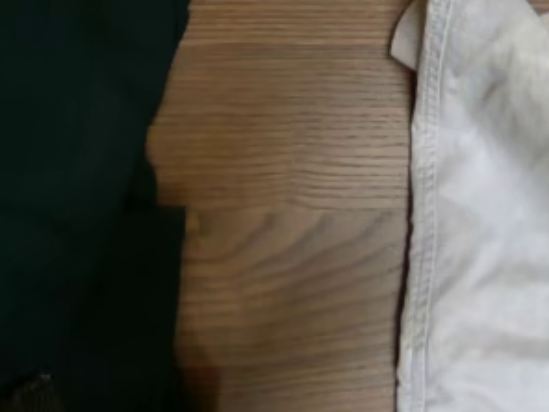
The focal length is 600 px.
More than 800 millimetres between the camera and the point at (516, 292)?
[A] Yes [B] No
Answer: B
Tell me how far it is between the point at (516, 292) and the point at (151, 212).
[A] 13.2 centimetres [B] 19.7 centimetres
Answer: B
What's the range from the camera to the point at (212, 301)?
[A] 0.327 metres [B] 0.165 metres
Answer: A
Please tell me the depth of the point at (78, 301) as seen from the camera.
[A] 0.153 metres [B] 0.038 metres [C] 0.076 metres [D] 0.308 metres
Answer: D
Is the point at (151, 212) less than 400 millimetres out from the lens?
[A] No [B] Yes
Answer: B
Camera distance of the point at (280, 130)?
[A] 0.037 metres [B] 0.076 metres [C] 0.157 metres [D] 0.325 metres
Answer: D
